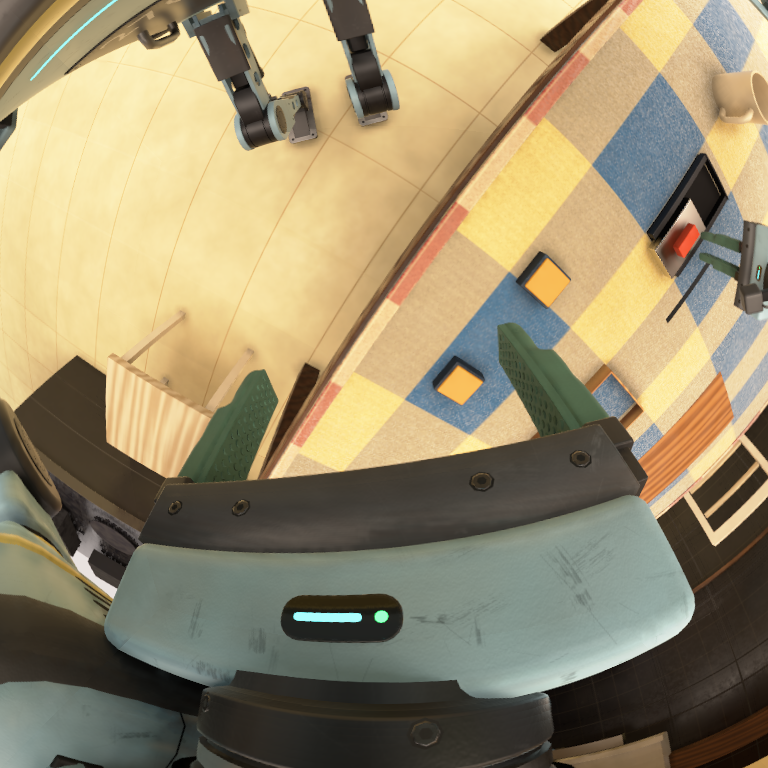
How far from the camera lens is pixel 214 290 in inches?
43.81

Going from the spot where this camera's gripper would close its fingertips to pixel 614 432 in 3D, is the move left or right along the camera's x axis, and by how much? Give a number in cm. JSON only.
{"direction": "right", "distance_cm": 6.2}

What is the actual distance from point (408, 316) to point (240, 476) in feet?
1.007

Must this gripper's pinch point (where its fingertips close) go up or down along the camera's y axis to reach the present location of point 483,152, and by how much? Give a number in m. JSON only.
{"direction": "up", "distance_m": 0.249}

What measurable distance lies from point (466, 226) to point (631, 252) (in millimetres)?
237

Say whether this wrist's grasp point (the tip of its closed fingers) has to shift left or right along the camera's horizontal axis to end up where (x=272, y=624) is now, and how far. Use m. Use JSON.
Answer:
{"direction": "left", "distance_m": 0.016}

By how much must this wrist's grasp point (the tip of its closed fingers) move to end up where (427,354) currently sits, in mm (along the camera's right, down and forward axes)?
(57, -28, 261)

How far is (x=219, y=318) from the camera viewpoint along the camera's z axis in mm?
1176

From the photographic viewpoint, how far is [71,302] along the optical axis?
108.2cm

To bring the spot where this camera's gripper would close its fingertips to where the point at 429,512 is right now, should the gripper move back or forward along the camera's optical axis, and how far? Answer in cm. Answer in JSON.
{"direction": "back", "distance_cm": 9.8}

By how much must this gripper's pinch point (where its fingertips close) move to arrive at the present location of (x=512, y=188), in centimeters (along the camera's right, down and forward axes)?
(14.3, -20.6, 14.7)

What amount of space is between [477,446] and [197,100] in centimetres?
136.6

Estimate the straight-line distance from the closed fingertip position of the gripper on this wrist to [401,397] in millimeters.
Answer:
299

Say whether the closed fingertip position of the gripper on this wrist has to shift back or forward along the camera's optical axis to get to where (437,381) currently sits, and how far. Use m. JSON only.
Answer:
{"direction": "forward", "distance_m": 0.268}

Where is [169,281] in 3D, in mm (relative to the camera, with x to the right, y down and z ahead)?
(-859, -410, 1080)

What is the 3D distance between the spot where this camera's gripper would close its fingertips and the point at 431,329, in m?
0.256

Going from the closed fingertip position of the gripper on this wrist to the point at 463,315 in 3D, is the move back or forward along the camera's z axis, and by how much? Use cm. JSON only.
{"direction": "forward", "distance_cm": 23.1}

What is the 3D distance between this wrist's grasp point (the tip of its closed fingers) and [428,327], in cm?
25.4

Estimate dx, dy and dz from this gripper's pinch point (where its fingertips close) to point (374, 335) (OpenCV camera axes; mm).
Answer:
(-10, -50, 243)

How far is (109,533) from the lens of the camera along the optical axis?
95.8cm
